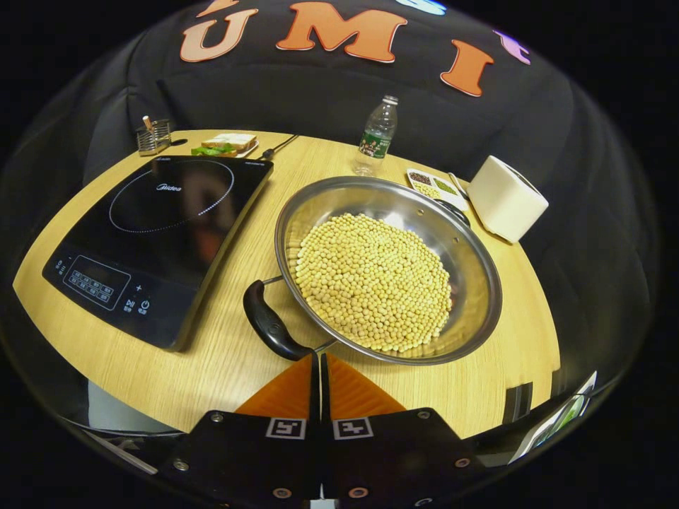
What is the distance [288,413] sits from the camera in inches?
2.85

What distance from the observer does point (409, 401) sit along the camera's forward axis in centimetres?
17.6

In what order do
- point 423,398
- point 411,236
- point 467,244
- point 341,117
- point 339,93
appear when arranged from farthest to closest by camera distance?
point 341,117, point 339,93, point 411,236, point 467,244, point 423,398

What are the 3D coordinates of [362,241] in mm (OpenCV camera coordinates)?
(30, -19, 297)

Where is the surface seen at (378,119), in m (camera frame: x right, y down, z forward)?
(0.086, -0.304, 0.377)

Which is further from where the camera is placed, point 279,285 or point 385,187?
point 385,187

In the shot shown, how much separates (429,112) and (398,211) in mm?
529

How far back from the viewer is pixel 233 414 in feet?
0.196

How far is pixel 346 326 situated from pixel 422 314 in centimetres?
9.3

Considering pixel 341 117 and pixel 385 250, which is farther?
pixel 341 117

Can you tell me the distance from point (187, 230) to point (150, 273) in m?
0.071

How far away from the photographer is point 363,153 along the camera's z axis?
44.0 centimetres

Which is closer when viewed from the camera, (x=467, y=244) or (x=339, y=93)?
(x=467, y=244)

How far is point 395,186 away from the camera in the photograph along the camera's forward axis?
310mm

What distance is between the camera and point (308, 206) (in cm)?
26.0

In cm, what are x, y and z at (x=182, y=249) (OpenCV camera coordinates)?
(-15.3, -0.6, 18.6)

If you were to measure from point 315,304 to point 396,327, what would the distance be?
0.089 metres

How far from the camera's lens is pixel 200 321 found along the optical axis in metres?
0.184

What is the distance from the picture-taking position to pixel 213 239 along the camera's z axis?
206 mm

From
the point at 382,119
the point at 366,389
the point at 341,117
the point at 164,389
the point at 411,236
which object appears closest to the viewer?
the point at 366,389

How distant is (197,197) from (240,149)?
0.243 metres

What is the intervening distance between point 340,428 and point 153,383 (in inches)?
7.46

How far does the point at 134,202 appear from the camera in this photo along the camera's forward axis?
0.688 ft
